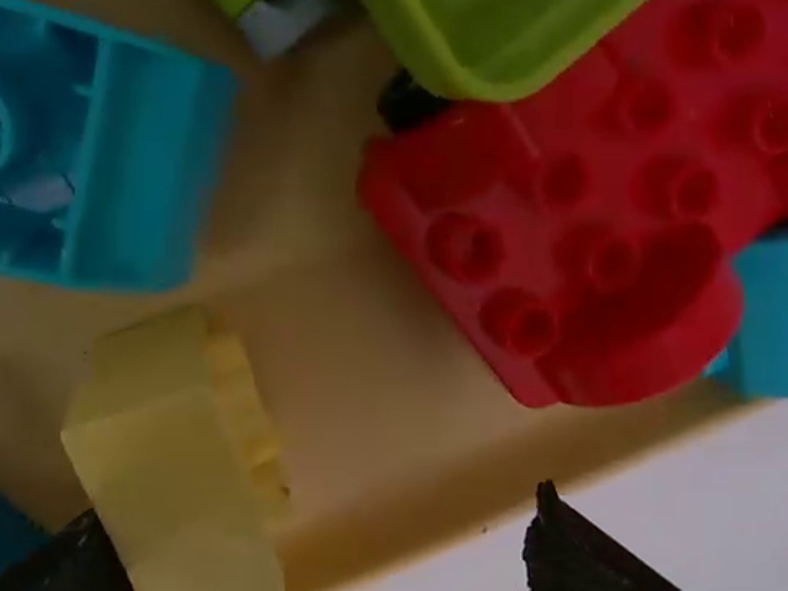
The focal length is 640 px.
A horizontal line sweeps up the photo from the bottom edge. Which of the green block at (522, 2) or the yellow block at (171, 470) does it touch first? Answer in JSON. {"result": "the yellow block"}
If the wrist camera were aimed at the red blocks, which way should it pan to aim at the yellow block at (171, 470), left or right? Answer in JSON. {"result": "left"}
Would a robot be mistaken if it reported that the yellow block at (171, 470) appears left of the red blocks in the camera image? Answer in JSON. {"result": "no"}
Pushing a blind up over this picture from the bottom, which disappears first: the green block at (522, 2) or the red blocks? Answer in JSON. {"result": "the red blocks"}
